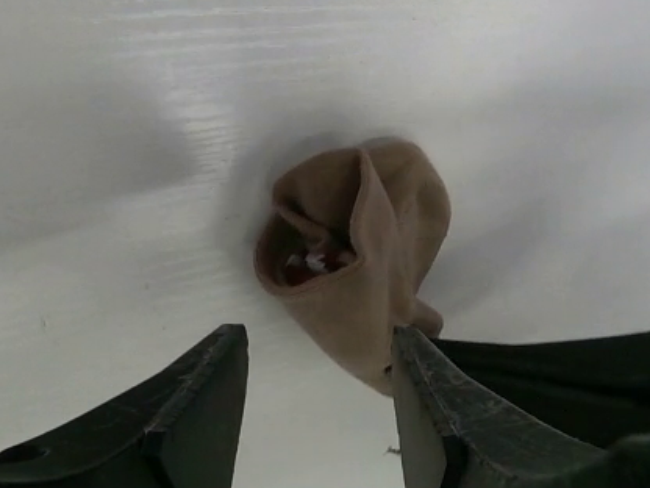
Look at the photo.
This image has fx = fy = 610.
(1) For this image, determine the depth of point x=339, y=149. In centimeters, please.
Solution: Point x=339, y=149 sits about 20.9 centimeters away.
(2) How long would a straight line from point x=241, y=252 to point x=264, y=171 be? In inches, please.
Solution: The distance is about 1.1 inches.
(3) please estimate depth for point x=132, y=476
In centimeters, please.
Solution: It's roughly 7.6 centimeters from the lens.
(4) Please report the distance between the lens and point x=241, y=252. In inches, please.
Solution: That's 8.1 inches.
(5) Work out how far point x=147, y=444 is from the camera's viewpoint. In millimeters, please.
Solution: 82 millimeters or so.
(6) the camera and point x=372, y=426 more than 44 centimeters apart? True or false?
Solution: False
